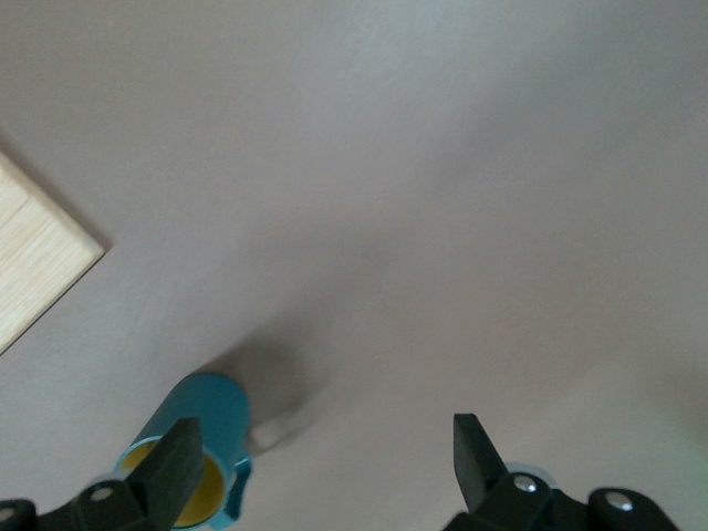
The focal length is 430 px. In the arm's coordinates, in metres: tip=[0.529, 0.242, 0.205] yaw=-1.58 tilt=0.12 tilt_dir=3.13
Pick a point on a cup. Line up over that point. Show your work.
Cup: at (210, 397)
Going straight down, the gripper lands at: (341, 282)
Gap right in the image ~ -0.103 m
Gap up in the image ~ -0.081 m
Image right, in the arm's axes = (cos(yaw), sin(yaw)) = (cos(-1.58), sin(-1.58)) = (-0.009, -1.000)
Image up, in the arm's axes = (-sin(yaw), cos(yaw)) = (1.000, -0.009)
Move = gap right * image right + gap up * image up = -0.103 * (-0.009, -1.000) + (-0.081) * (1.000, -0.009) = (-0.080, 0.104) m
New position = tip + move = (0.529, 0.242) + (-0.080, 0.104) = (0.449, 0.346) m
Length of the move = sqrt((-0.080)**2 + 0.104**2) = 0.131 m
Lined up to begin with (within 0.02 m)? 0.131 >= 0.02, so no
